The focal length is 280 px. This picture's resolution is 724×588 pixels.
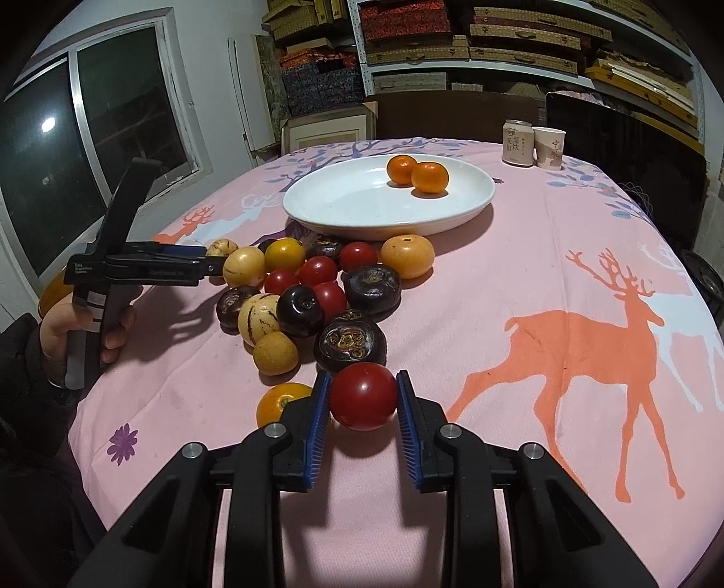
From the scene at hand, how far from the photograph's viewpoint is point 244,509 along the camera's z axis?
0.044 meters

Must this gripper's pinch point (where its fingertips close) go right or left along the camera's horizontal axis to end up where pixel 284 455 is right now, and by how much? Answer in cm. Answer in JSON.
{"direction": "left", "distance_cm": 2.3}

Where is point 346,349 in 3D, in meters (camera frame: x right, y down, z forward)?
(-0.010, 0.023, 0.155)

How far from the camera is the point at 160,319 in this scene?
0.237 metres

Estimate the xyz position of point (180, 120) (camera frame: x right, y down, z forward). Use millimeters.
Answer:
(-987, -1014, 994)

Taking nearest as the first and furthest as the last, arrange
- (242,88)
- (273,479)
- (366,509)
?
(273,479) → (366,509) → (242,88)

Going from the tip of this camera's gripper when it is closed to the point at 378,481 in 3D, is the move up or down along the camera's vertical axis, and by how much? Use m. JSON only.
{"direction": "down", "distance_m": 0.046}

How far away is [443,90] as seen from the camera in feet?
3.303

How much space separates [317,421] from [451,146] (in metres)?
0.649

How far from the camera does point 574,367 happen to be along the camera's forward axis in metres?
0.135

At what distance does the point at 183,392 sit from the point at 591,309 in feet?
1.033

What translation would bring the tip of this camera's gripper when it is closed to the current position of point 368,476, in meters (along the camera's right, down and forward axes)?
(0.001, 0.044, -0.012)

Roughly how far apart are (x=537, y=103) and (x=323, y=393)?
4.773 feet

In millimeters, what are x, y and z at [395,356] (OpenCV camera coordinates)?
(19, 29, 169)

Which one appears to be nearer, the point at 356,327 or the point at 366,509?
the point at 366,509

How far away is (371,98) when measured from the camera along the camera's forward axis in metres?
1.178

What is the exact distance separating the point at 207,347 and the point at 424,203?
275 millimetres

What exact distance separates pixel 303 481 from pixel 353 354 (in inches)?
3.73

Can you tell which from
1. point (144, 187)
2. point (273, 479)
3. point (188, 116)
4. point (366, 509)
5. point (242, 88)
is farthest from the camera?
point (242, 88)

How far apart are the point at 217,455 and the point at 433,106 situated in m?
1.504

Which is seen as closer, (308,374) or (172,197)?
(308,374)

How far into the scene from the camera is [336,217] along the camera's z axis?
310mm

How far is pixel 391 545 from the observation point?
0.293 feet

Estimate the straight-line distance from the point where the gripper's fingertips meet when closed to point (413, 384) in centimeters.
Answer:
3.6

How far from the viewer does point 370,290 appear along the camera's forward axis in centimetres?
18.9

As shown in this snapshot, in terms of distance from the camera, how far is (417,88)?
1083 mm

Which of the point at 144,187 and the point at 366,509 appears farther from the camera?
the point at 144,187
